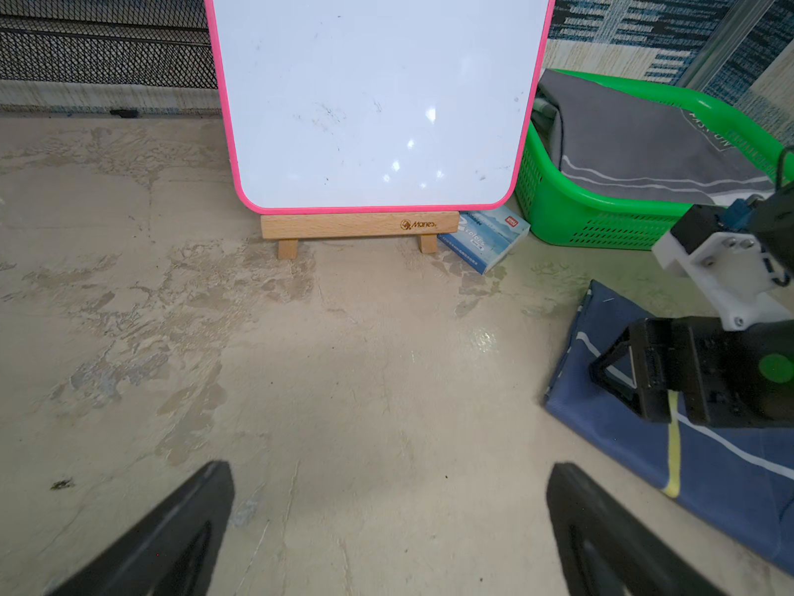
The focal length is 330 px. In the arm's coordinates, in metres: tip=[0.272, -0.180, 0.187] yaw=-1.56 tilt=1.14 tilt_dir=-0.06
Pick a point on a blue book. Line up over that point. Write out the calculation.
Blue book: pixel (490, 232)
Going straight down, the gripper lands at: (356, 530)
Error right in the picture ≈ 0.133 m
Error up in the picture ≈ 0.268 m
Picture right, in the arm's axes = (cos(yaw), sin(yaw)) = (cos(-1.56), sin(-1.56)) = (0.011, -1.000)
Picture up, in the arm's axes = (-sin(yaw), cos(yaw)) = (1.000, 0.011)
Move = error right × picture right + error up × picture up = 0.133 × (0.011, -1.000) + 0.268 × (1.000, 0.011) = (0.269, -0.130) m
Target = tip + move = (0.272, -0.180) + (0.269, -0.130) = (0.541, -0.310) m
Length of the move = √(0.269² + (-0.130)²) = 0.299 m
Already lined up (within 0.02 m)? 0.299 ≥ 0.02, so no
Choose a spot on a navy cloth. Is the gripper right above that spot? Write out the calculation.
Navy cloth: pixel (754, 501)
Going straight down, the gripper lands at: (356, 530)
Error right in the picture ≈ 0.315 m
Error up in the picture ≈ 0.021 m
Picture right, in the arm's axes = (cos(yaw), sin(yaw)) = (cos(-1.56), sin(-1.56)) = (0.011, -1.000)
Picture up, in the arm's axes = (-sin(yaw), cos(yaw)) = (1.000, 0.011)
Move = error right × picture right + error up × picture up = 0.315 × (0.011, -1.000) + 0.021 × (1.000, 0.011) = (0.024, -0.315) m
Target = tip + move = (0.272, -0.180) + (0.024, -0.315) = (0.296, -0.495) m
Length of the move = √(0.024² + (-0.315)²) = 0.316 m
Lined up (within 0.02 m)? 0.316 ≥ 0.02, so no
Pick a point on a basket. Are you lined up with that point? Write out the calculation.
Basket: pixel (572, 216)
Going straight down, the gripper lands at: (356, 530)
Error right in the picture ≈ 0.207 m
Error up in the picture ≈ 0.258 m
Picture right, in the arm's axes = (cos(yaw), sin(yaw)) = (cos(-1.56), sin(-1.56)) = (0.011, -1.000)
Picture up, in the arm's axes = (-sin(yaw), cos(yaw)) = (1.000, 0.011)
Move = error right × picture right + error up × picture up = 0.207 × (0.011, -1.000) + 0.258 × (1.000, 0.011) = (0.260, -0.204) m
Target = tip + move = (0.272, -0.180) + (0.260, -0.204) = (0.532, -0.384) m
Length of the move = √(0.260² + (-0.204)²) = 0.330 m
Lined up (within 0.02 m)? 0.330 ≥ 0.02, so no
